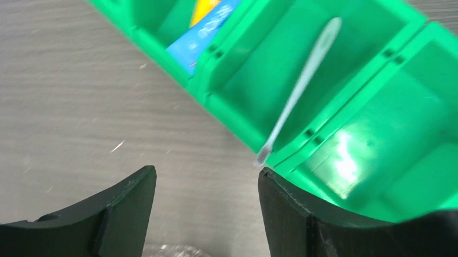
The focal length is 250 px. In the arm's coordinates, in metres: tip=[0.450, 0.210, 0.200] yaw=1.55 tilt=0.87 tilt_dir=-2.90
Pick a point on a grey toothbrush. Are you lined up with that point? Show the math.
Grey toothbrush: at (328, 36)
Where the gripper would land if it went straight down: (248, 150)
Gap right in the image: about 0.087 m
Gap up in the image: about 0.127 m
Image right, in the arm's axes = (cos(yaw), sin(yaw)) = (cos(1.55), sin(1.55)) = (0.021, 1.000)
Image up, in the arm's axes = (-sin(yaw), cos(yaw)) = (-1.000, 0.021)
Move = gap right * image right + gap up * image up = 0.087 * (0.021, 1.000) + 0.127 * (-1.000, 0.021) = (-0.125, 0.090) m
New position = tip + move = (0.450, 0.210) + (-0.125, 0.090) = (0.325, 0.300) m
Distance to move = sqrt((-0.125)^2 + 0.090^2) = 0.154 m
Lined up (within 0.02 m)? 0.154 >= 0.02, so no
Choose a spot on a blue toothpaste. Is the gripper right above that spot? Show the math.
Blue toothpaste: at (188, 47)
Where the gripper would land if it went straight down: (248, 150)
Gap right in the image: about -0.061 m
Gap up in the image: about 0.120 m
Image right, in the arm's axes = (cos(yaw), sin(yaw)) = (cos(1.55), sin(1.55)) = (0.021, 1.000)
Image up, in the arm's axes = (-sin(yaw), cos(yaw)) = (-1.000, 0.021)
Move = gap right * image right + gap up * image up = -0.061 * (0.021, 1.000) + 0.120 * (-1.000, 0.021) = (-0.121, -0.058) m
New position = tip + move = (0.450, 0.210) + (-0.121, -0.058) = (0.329, 0.152) m
Distance to move = sqrt((-0.121)^2 + (-0.058)^2) = 0.134 m
Lined up (within 0.02 m)? 0.134 >= 0.02, so no
